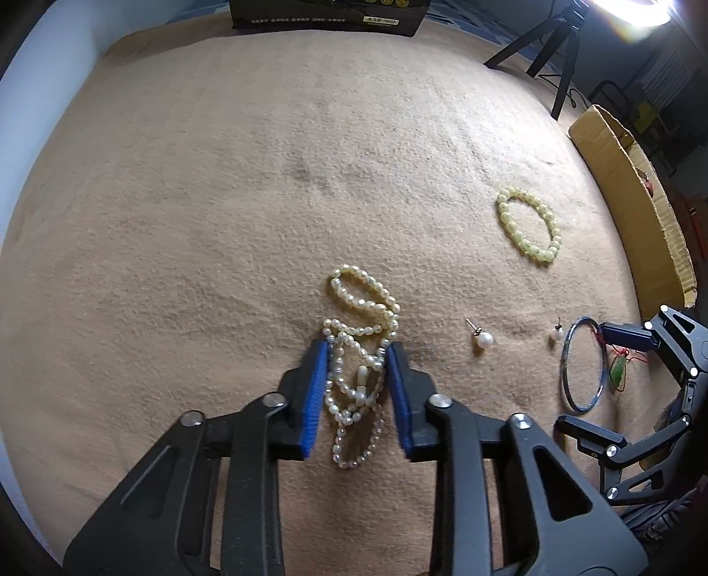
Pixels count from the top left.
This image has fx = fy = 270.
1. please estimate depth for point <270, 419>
0.069 metres.
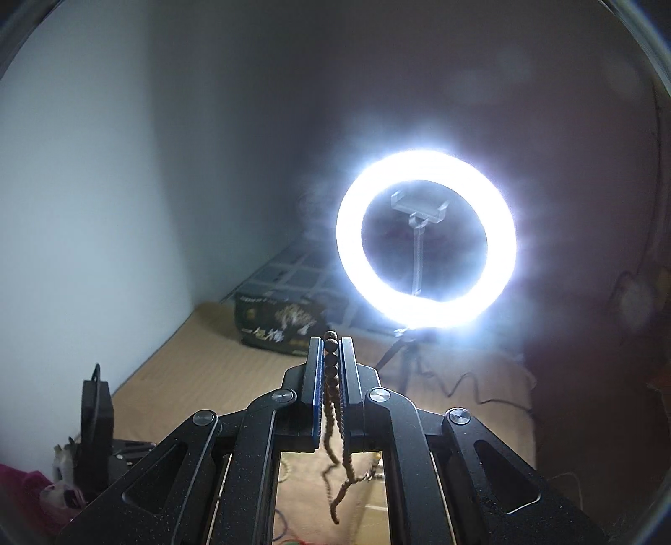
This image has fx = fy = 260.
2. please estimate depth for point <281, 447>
0.068 metres.
